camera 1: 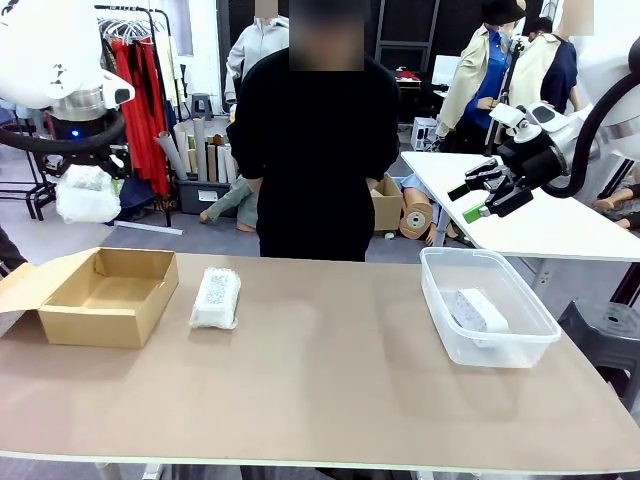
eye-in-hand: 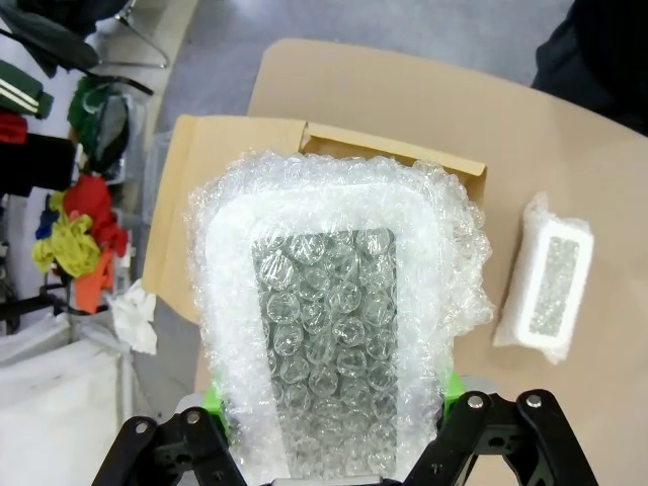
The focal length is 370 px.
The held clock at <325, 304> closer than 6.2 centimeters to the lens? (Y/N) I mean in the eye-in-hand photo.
N.

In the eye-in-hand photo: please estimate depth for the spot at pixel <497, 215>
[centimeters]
It's about 41.0 centimeters away.

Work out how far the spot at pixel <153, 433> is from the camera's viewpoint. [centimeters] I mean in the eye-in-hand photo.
The depth is 9.1 centimeters.

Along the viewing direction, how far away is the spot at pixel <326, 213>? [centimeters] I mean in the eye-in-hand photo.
The depth is 9.5 centimeters.

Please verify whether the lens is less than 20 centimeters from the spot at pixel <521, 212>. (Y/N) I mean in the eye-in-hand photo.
N.

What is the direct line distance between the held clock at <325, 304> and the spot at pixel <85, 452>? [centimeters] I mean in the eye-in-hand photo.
That's roughly 175.5 centimeters.

